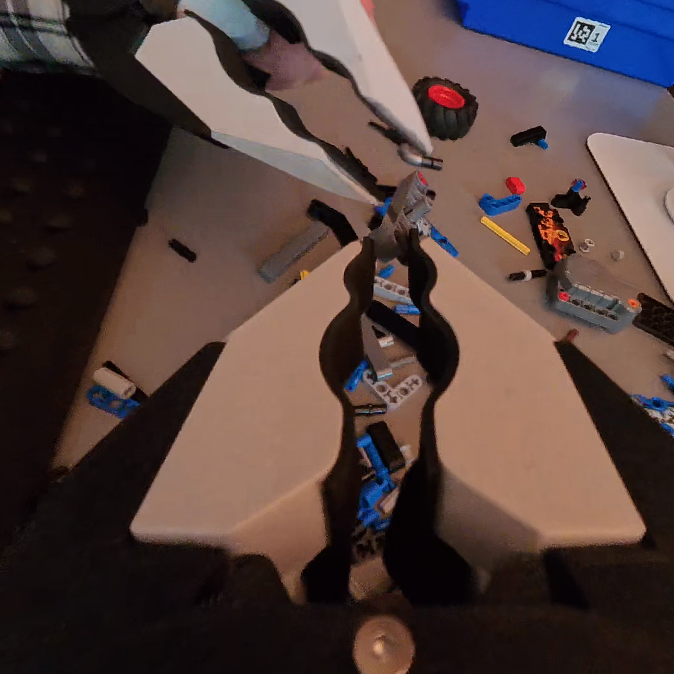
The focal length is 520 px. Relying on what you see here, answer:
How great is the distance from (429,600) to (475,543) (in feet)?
0.48

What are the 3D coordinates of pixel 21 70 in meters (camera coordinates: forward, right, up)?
(0.311, -0.182, 0.157)

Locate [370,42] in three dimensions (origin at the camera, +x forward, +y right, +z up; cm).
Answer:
(15.9, 1.2, 9.6)

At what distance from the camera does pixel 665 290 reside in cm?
33.4

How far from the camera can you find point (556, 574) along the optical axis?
61mm

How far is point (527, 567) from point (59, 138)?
304 mm

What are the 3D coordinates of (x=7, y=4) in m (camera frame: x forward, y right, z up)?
(0.267, -0.165, 0.170)

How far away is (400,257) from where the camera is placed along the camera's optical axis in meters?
0.15

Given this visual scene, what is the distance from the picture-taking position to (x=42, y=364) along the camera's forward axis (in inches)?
8.36

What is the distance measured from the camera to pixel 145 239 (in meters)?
0.28

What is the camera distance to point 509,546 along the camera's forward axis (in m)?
0.07

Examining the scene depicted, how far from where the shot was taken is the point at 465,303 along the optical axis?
0.335 ft

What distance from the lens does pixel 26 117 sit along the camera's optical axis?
0.28 meters

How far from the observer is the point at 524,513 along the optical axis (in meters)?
0.07
